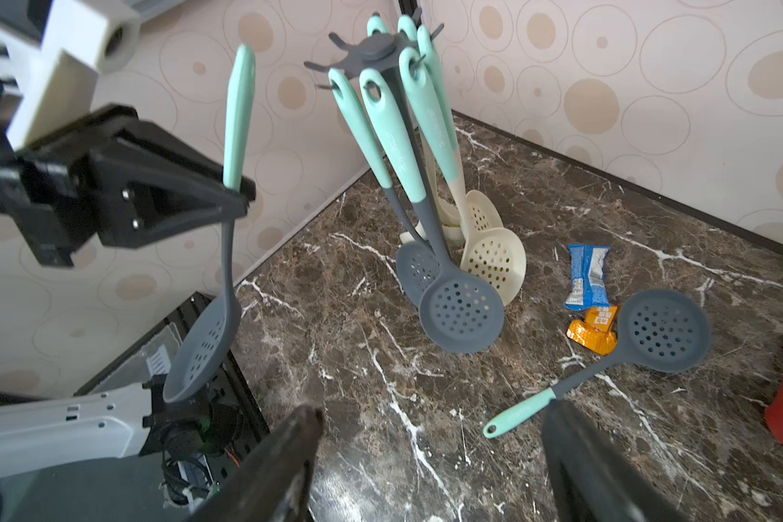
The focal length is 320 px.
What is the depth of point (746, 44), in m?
0.392
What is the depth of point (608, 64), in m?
0.525
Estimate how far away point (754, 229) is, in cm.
51.8
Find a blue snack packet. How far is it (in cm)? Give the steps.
Pixel: (587, 257)
Opposite edges: (586, 245), (586, 308)
Span in the image = 308 − 245 = 63 px
Actual span ≈ 10.3 cm
Distance from the camera = focal length × actual span / span in the image = 320 × 10.3 / 63 = 52.3 cm
